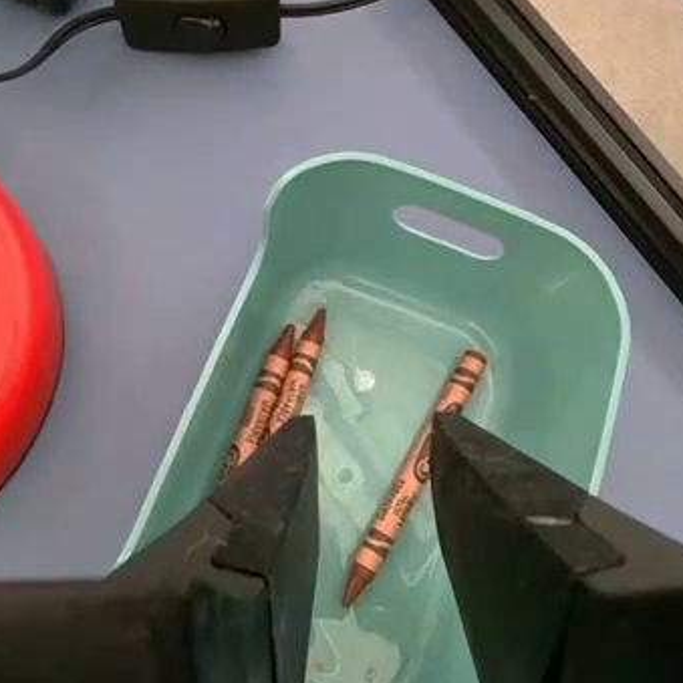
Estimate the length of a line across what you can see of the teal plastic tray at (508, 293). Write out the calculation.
Real size ~ 13.8 cm
Opposite edges: (312, 636), (492, 200)
Apparent size = sqrt((492 - 312)**2 + (636 - 200)**2) = 472 px
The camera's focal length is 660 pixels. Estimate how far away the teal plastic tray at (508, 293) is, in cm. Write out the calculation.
Distance from the camera = focal length * real size / apparent size = 660 * 13.8 / 472 = 19.3 cm
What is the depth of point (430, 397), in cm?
22.2
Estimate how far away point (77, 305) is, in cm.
22.4
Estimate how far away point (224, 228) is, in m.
0.237
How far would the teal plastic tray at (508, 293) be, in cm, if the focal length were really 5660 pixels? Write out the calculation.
Distance from the camera = focal length * real size / apparent size = 5660 * 13.8 / 472 = 165.5 cm
